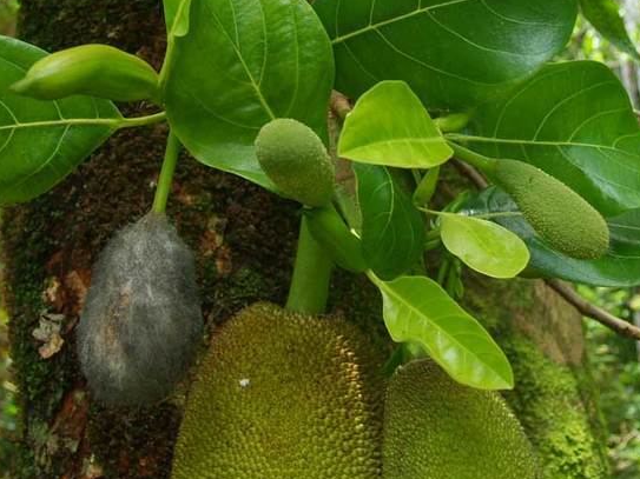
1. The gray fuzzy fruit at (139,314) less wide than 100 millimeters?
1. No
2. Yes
2
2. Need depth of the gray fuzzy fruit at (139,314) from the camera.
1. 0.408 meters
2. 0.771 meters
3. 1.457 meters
2
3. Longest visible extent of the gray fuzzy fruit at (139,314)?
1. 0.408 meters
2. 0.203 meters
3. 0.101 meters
3
